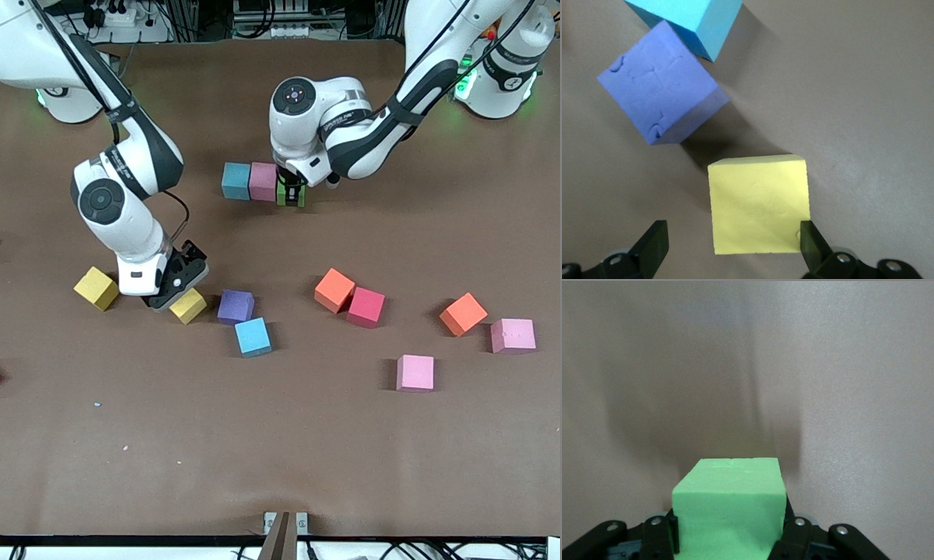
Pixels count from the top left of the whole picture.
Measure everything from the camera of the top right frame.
[request] Now find how far the yellow block at (758, 203) is from the purple block at (657, 95).
A. 18 centimetres B. 10 centimetres
[reply] B
[request] Quick check: width of the purple block at (657, 95)?
A. 13 centimetres B. 6 centimetres
[reply] B
